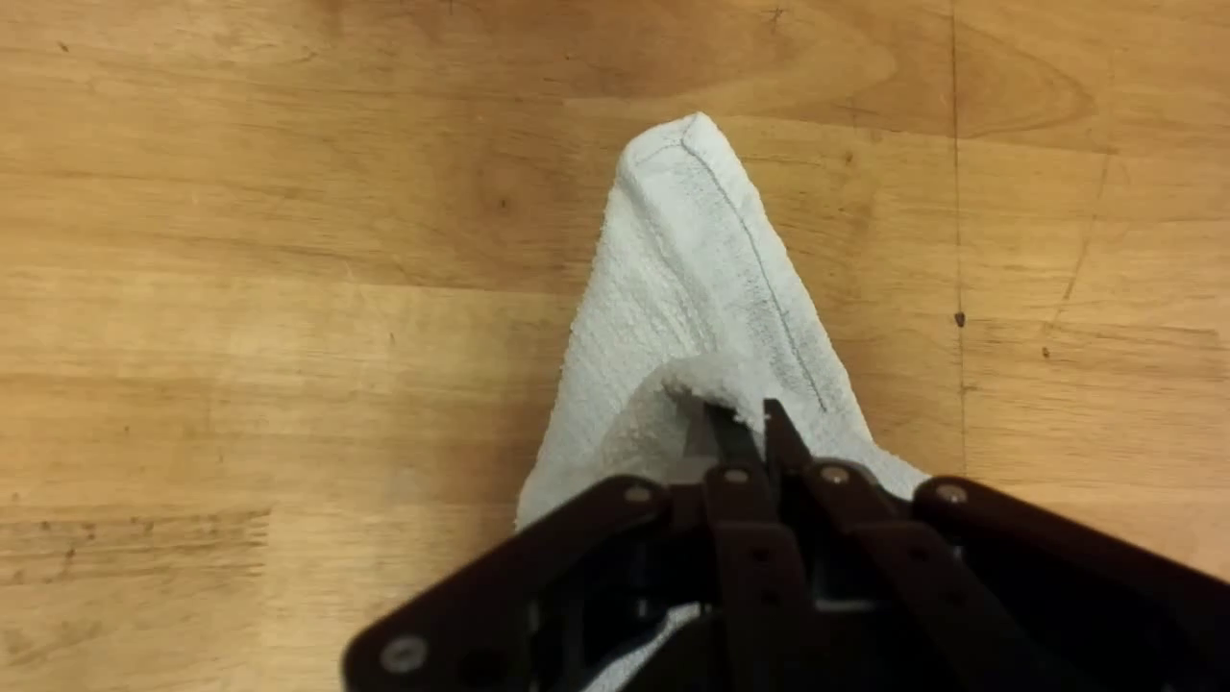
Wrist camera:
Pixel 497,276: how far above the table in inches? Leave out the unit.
0.0
